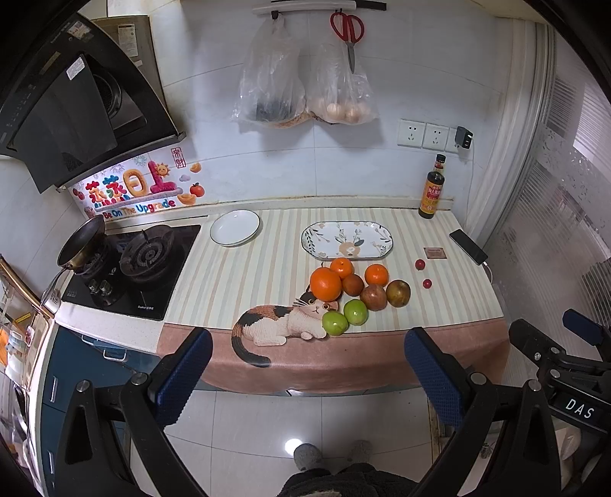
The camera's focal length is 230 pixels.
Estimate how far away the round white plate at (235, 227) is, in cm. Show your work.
Actual span ≈ 18.4 cm
Opposite edges: (210, 237), (261, 220)
Span in pixels = √((261 − 210)² + (237 − 220)²) = 54 px
Distance = focal length × actual span / span in pixels = 230 × 18.4 / 54 = 78.4 cm
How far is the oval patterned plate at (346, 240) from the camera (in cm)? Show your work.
Actual span ≈ 28.2 cm
Opposite edges: (300, 240), (392, 240)
Span in pixels = 392 − 300 = 92 px
Distance = focal length × actual span / span in pixels = 230 × 28.2 / 92 = 70.5 cm
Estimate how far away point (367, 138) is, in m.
0.640
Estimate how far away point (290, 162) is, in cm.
71.7
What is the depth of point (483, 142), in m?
0.570
